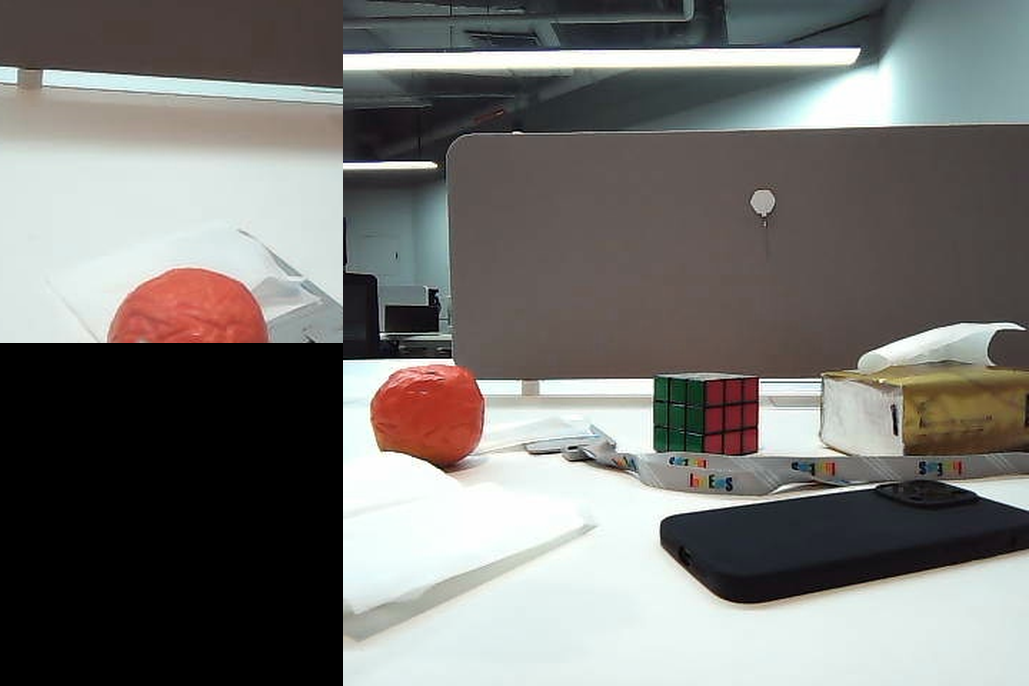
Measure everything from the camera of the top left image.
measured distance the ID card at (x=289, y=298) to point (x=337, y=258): 2.8 inches.
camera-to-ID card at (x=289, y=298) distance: 16.4 inches.
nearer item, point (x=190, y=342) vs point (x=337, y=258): Point (x=190, y=342).
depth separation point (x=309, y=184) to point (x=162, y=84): 6.4 inches.
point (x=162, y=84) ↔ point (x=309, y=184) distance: 8.9 inches.
